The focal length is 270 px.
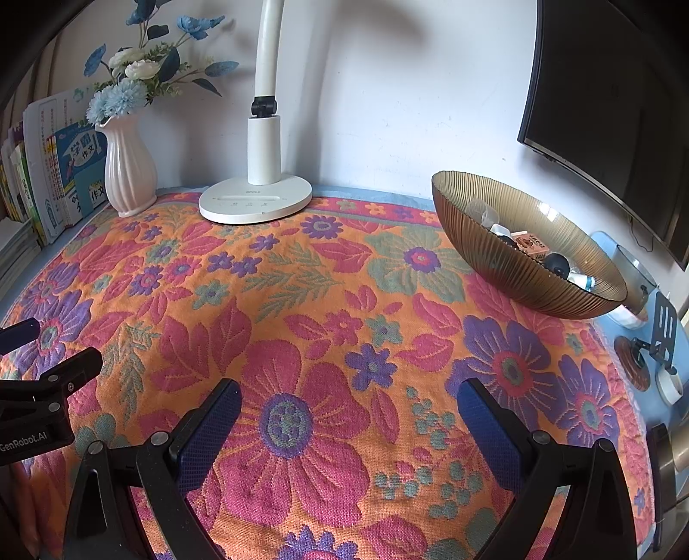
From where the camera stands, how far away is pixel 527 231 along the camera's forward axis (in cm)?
33.1

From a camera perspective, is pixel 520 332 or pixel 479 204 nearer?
pixel 520 332

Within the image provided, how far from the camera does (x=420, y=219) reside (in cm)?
32.9

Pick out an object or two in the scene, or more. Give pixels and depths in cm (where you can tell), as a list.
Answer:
- orange box [531, 246]: 28.8 cm
- dark ball [557, 263]: 22.4 cm
- dark monitor [612, 121]
- ribbed amber glass bowl [508, 254]

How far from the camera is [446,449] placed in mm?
127

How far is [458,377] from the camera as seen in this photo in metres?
0.16

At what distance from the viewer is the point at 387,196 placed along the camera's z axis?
0.36m

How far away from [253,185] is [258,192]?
0.03 meters

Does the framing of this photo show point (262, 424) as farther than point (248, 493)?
Yes

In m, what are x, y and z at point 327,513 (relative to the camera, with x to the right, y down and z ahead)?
(-0.010, 0.099, 0.098)

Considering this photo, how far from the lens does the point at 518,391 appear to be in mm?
156

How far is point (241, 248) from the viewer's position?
0.24 m

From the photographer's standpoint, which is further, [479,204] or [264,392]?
[479,204]

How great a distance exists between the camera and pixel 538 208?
0.31 metres

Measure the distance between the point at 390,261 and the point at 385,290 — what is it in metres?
0.05

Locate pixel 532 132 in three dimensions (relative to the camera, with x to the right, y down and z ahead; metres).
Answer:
(0.257, -0.241, 0.244)

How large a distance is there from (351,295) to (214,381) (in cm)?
12.1

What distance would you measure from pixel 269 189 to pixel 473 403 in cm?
34.3
